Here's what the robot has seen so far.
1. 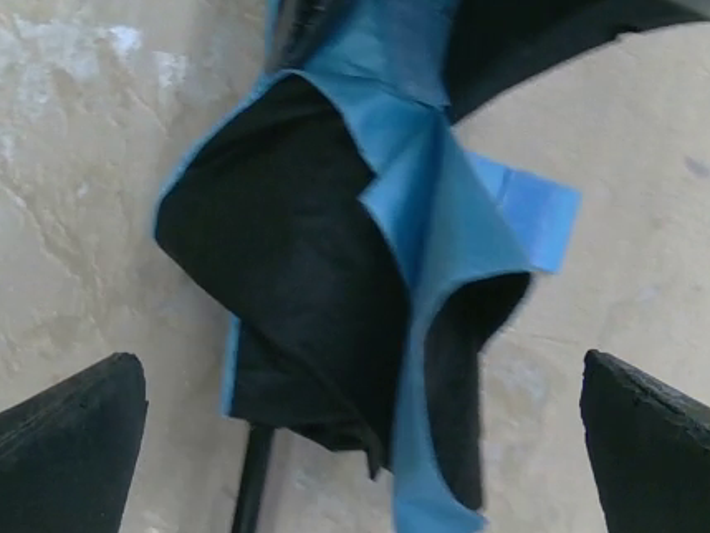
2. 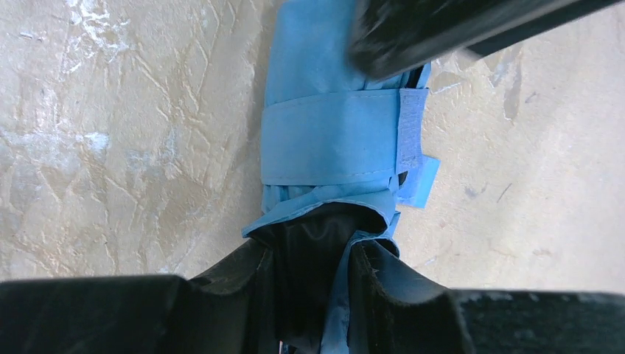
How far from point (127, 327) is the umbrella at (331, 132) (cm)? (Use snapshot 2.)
roughly 8.4 cm
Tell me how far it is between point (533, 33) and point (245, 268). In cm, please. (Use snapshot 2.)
roughly 12.7 cm
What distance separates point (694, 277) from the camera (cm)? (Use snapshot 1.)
roughly 27.7 cm
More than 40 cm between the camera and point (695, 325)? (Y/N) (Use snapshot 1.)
N
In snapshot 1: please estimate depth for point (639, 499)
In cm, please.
roughly 11.6 cm
